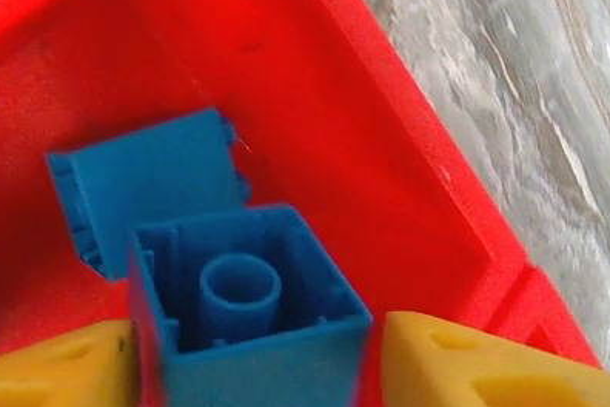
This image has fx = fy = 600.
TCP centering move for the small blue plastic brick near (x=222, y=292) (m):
left by 0.006, up by 0.004
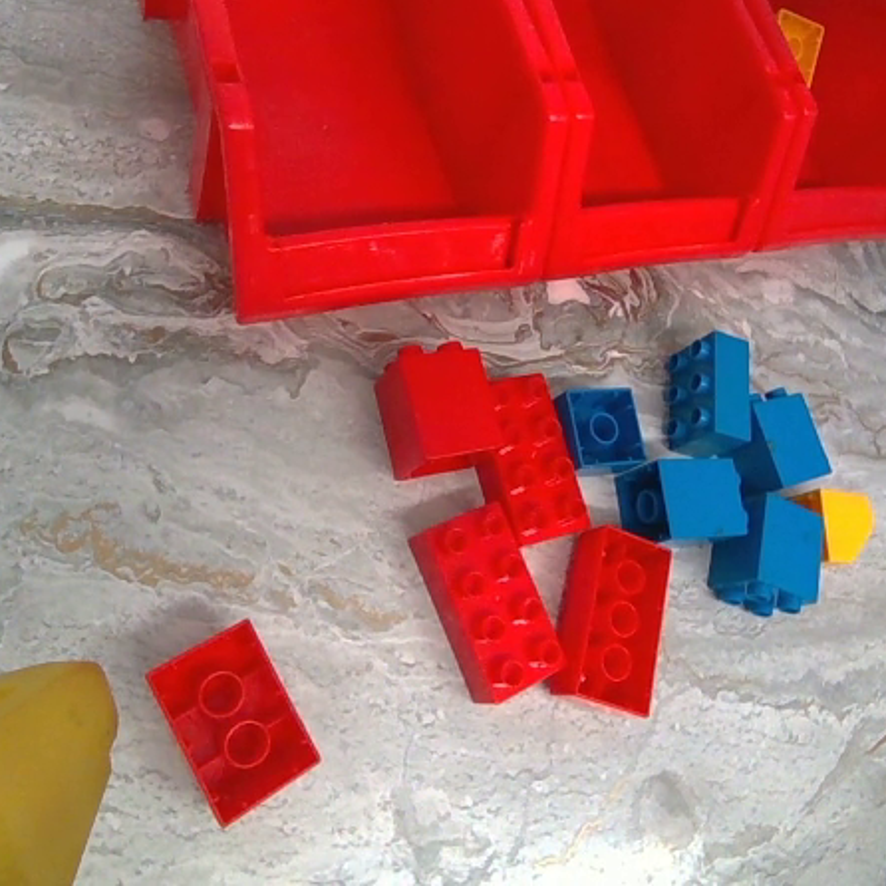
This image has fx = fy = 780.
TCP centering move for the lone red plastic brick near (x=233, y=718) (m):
left by 0.077, down by 0.107
